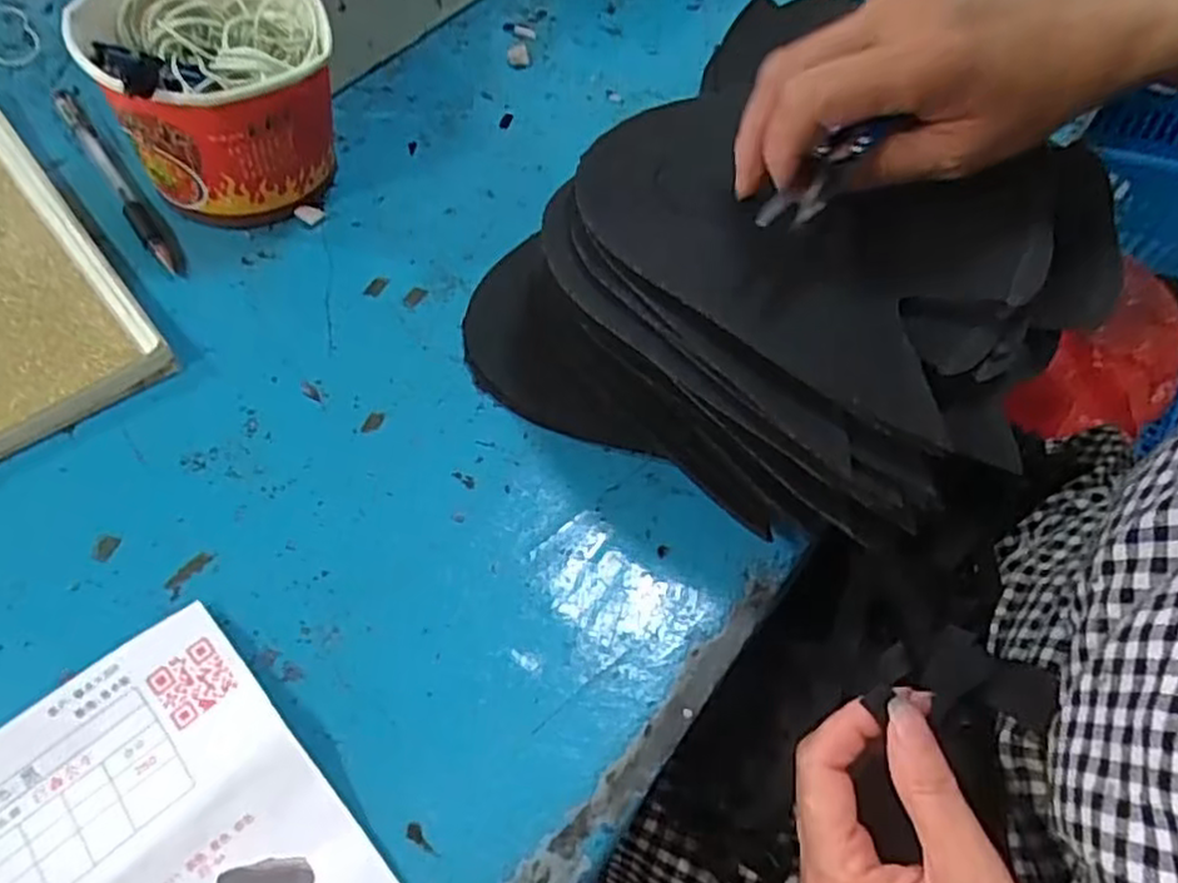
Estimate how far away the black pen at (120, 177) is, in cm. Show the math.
Edge pixels: (55, 92), (181, 273)
Actual span parallel to the image plane ≈ 11.9 cm
Apparent span = √((181 − 55)² + (273 − 92)²) = 221 px
Focal length ≈ 800 px
Depth = focal length × actual span ÷ apparent span = 800 × 11.9 ÷ 221 = 43.1 cm
